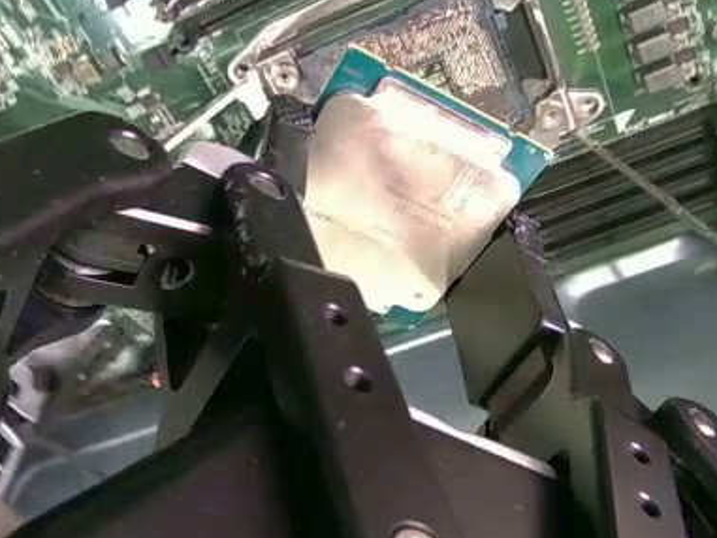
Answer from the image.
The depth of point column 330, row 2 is 8 in.
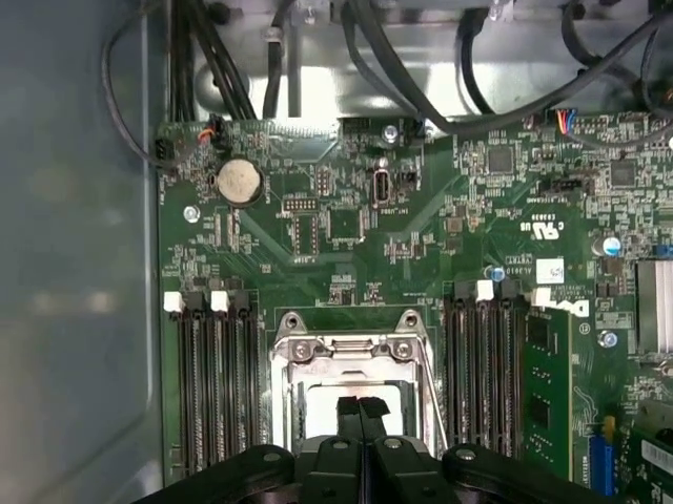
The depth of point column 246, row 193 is 8 in.
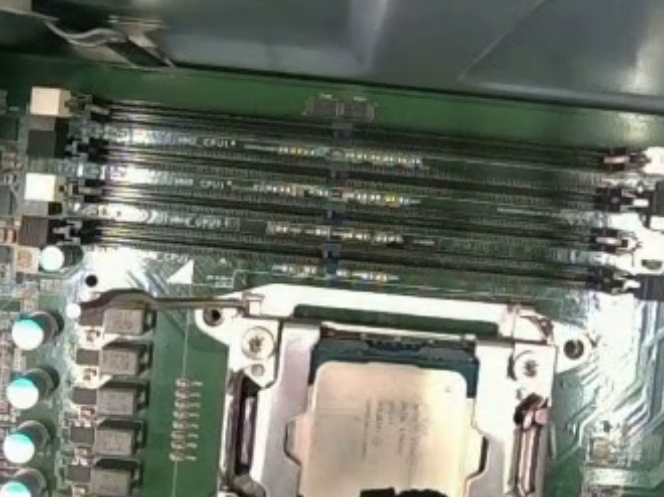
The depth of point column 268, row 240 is 8 in.
